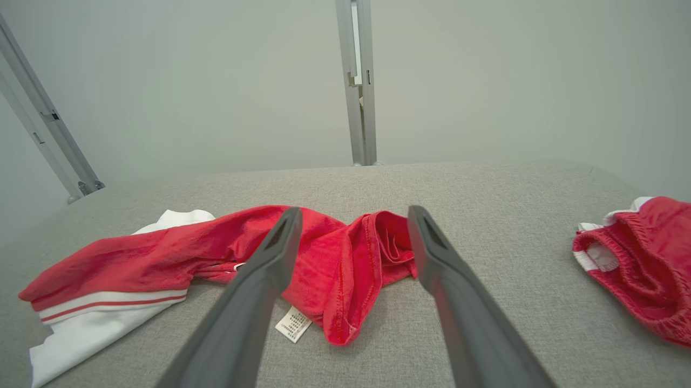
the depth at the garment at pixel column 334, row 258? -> 263 millimetres.
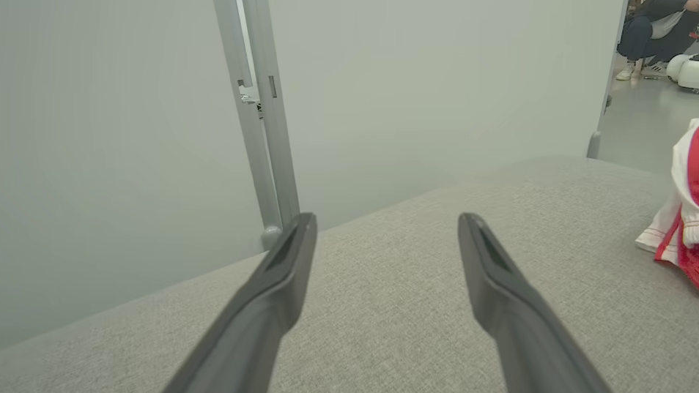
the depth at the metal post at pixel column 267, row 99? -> 600 millimetres.
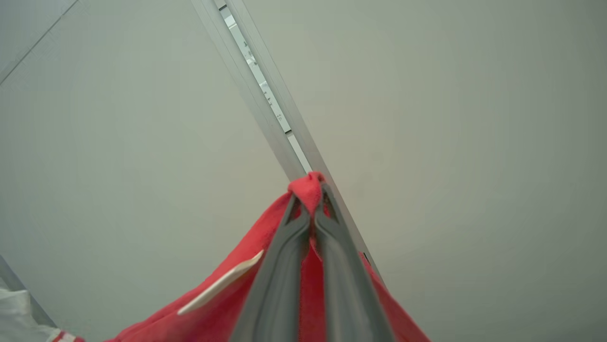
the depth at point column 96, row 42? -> 490 millimetres.
